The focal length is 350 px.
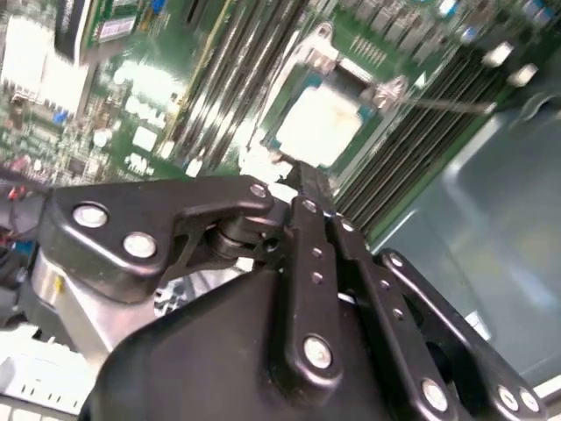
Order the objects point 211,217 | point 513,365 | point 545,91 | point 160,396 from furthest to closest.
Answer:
point 545,91 → point 513,365 → point 211,217 → point 160,396

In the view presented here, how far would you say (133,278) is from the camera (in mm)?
65

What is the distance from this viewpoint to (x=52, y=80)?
0.207 m

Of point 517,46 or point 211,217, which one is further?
point 517,46

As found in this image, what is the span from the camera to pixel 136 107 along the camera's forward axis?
0.730 ft

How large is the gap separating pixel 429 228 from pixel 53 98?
0.828 ft

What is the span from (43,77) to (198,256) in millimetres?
179

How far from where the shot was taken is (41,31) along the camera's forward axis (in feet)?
0.636

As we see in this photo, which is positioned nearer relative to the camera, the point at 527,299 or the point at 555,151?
the point at 527,299

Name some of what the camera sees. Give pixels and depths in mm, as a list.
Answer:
- cpu [320,128]: 218 mm

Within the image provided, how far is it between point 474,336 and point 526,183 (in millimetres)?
120

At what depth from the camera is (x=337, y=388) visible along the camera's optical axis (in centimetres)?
6.5

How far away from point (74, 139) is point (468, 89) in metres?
0.257

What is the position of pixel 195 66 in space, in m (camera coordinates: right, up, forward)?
(-0.050, 0.086, 0.208)

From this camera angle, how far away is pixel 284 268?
0.088 meters

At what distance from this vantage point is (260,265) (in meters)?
0.116

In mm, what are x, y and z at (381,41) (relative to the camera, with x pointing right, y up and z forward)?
(59, 96, 198)

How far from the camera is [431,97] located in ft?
0.700
